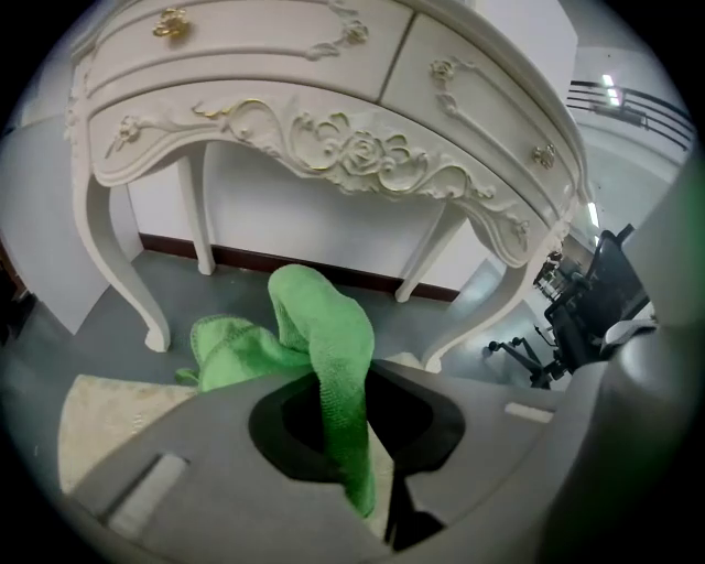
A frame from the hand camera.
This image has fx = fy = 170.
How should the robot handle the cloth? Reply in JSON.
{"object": "cloth", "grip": "gentle but firm pinch", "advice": "keep it bunched so it doesn't snag or slip while wiping"}
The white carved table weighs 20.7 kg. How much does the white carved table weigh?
The white carved table weighs 20.7 kg.
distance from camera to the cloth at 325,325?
9.2 centimeters from the camera.
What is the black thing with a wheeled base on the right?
An office chair
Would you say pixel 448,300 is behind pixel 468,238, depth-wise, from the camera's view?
yes
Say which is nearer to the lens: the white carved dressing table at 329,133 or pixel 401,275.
The white carved dressing table at 329,133 is closest.
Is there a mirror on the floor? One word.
No
